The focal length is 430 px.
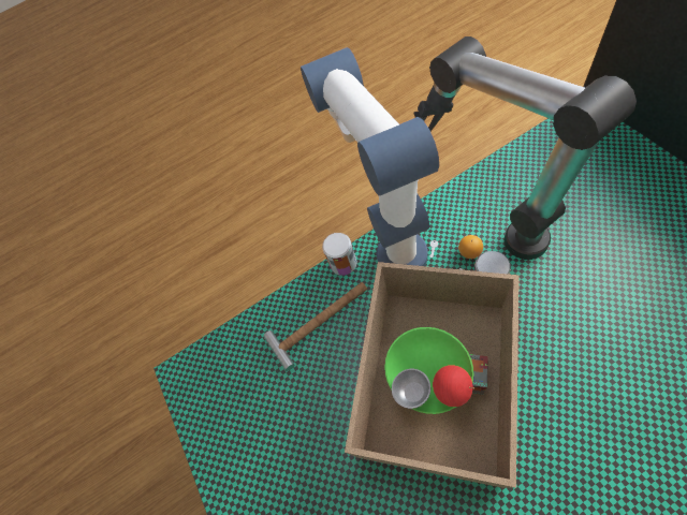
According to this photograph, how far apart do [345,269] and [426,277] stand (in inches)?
9.64

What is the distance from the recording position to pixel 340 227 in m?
2.067

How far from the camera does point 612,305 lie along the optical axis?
3.284 ft

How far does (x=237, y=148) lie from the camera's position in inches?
96.16

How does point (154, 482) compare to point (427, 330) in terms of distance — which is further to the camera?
point (154, 482)

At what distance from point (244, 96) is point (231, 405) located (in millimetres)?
2127

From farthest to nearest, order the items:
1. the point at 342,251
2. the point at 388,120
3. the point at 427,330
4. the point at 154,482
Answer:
the point at 154,482
the point at 342,251
the point at 427,330
the point at 388,120

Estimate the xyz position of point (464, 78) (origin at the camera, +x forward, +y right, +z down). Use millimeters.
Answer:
(890, 251, -372)

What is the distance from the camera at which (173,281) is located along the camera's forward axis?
82.32 inches

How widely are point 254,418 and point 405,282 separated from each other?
48.4 cm

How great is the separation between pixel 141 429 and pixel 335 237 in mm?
1310

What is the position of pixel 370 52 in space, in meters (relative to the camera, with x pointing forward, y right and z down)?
(2.633, 0.168, -1.265)

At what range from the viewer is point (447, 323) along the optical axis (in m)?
1.046

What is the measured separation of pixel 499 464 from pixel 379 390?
0.949ft

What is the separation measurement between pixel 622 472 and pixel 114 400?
6.080 feet

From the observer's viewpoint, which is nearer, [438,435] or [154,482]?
[438,435]

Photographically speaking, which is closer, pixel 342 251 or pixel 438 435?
pixel 438 435

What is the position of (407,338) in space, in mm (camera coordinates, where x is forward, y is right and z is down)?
(913, 136, 173)

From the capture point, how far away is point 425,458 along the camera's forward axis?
91.7cm

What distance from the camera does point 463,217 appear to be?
1180mm

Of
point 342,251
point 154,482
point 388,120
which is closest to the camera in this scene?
point 388,120

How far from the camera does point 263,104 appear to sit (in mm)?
2579

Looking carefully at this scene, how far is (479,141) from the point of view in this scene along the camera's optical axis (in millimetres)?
2167
